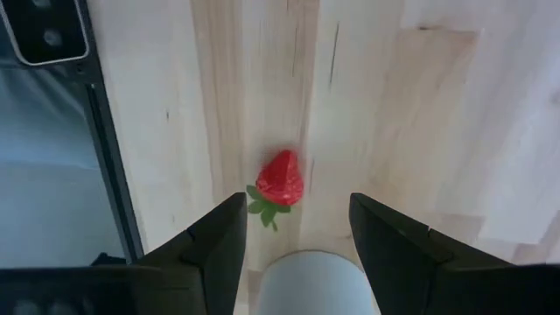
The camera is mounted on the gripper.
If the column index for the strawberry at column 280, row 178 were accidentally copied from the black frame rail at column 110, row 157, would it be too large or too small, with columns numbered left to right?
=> Too small
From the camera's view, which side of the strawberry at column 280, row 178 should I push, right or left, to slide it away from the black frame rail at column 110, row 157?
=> Left
